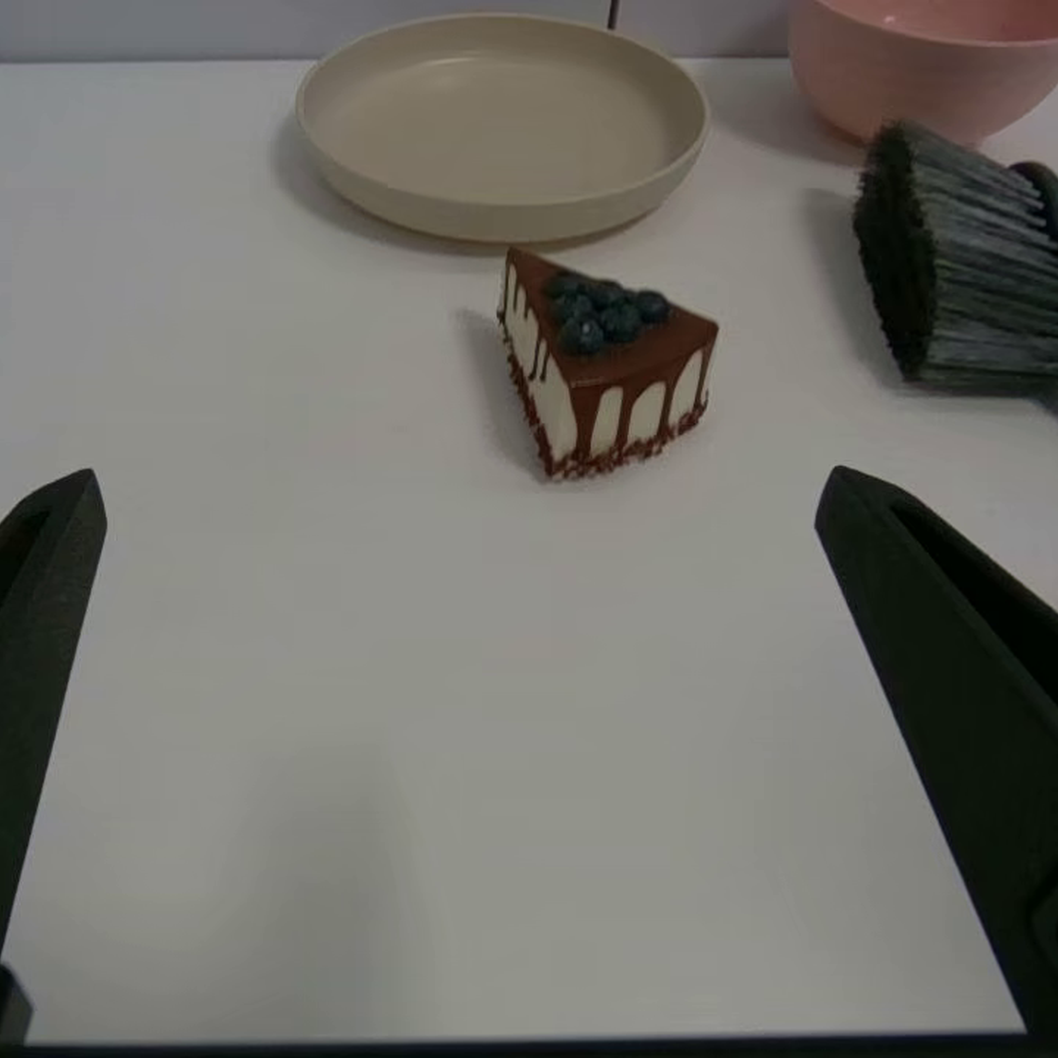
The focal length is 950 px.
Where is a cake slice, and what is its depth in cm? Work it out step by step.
Position in the image: (613, 350)
Edge pixels: (508, 359), (707, 389)
Span in the image = √((707 - 508)² + (389 - 359)²) = 201 px
True span ≈ 7.5 cm
Depth = focal length × true span / span in the image = 950 × 7.5 / 201 = 35.4 cm
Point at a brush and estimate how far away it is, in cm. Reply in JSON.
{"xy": [985, 269], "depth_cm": 36.2}
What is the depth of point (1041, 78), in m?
0.441
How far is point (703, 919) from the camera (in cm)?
24.4
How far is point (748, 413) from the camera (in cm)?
37.2
